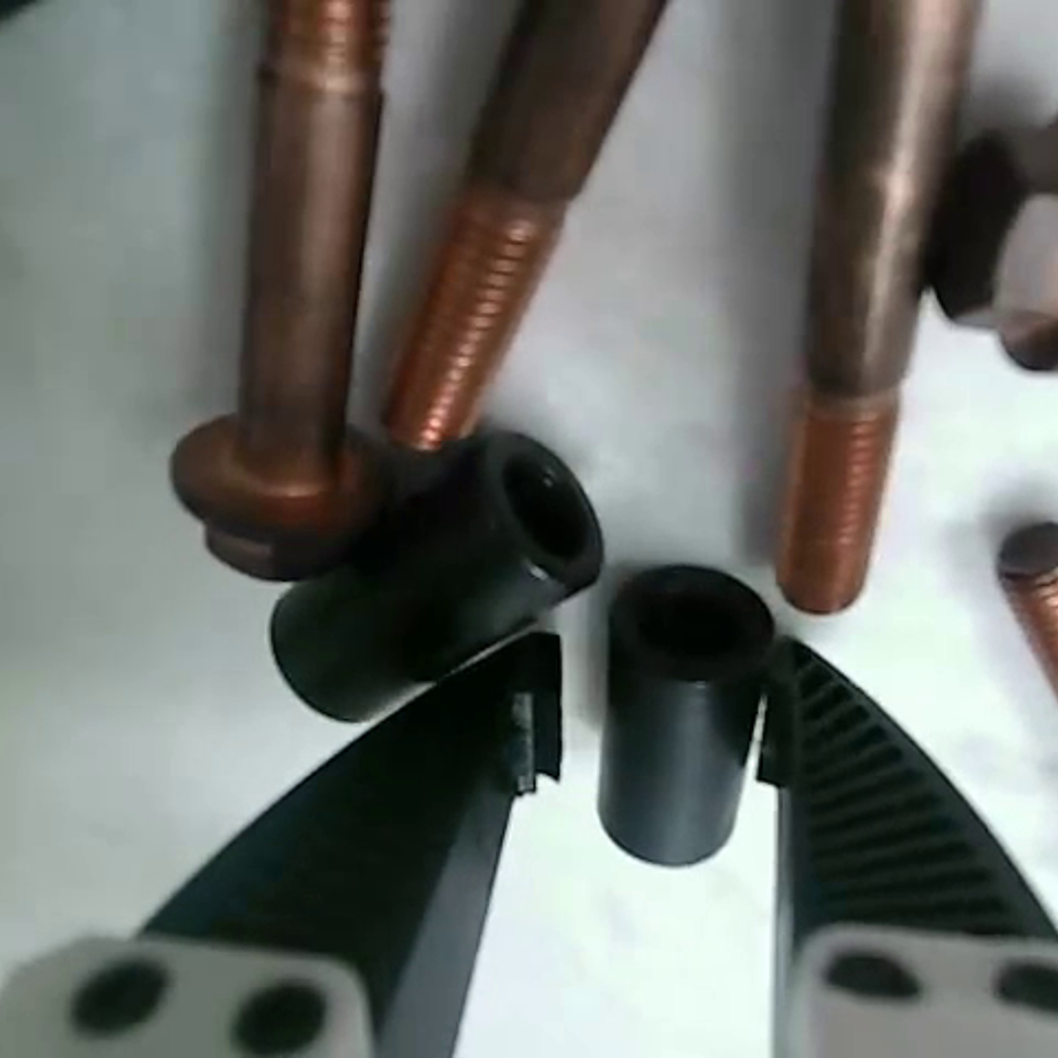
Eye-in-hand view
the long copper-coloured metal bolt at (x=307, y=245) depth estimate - 80 millimetres
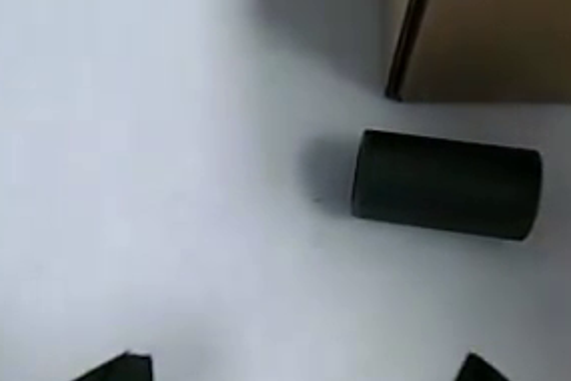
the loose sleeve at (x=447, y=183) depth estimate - 178 millimetres
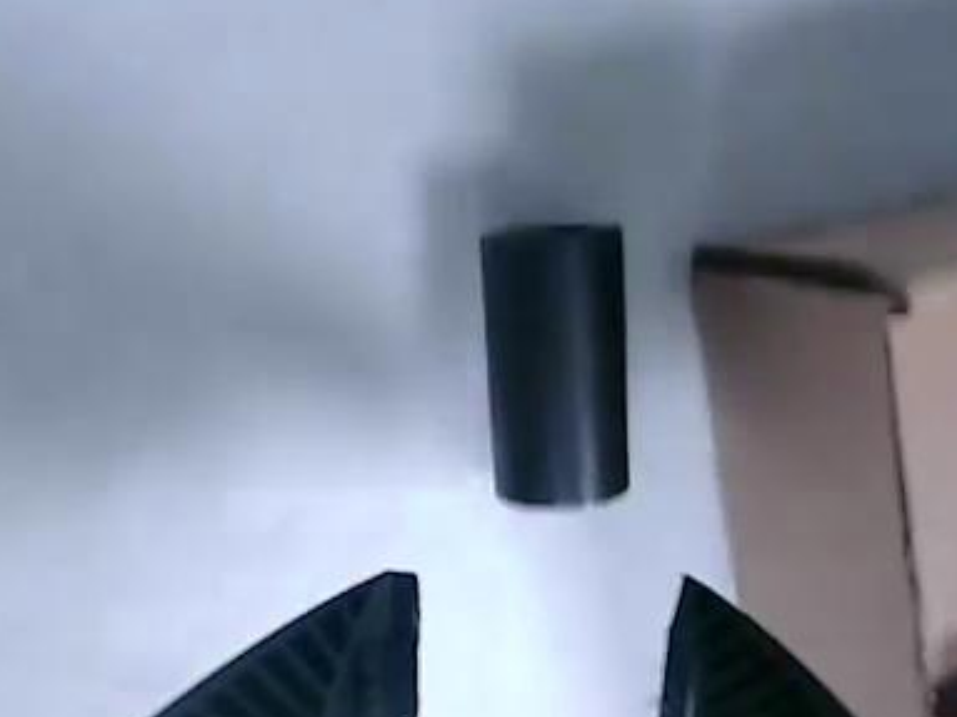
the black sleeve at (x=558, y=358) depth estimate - 135 millimetres
